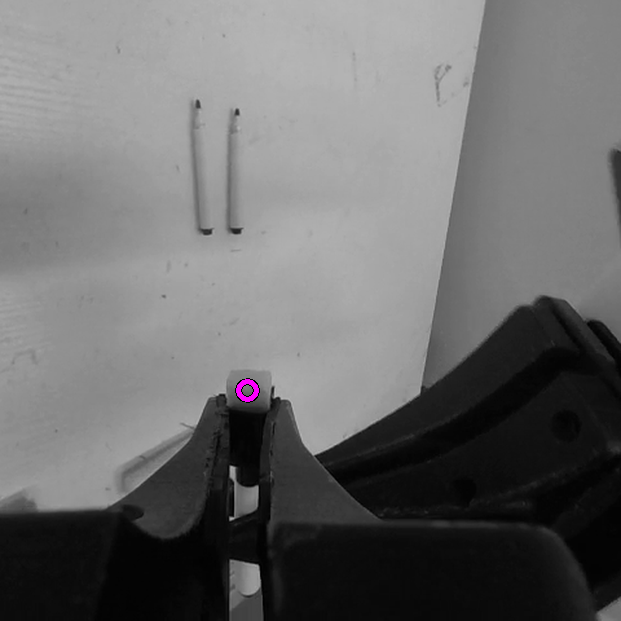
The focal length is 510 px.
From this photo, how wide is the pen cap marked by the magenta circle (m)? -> 0.01
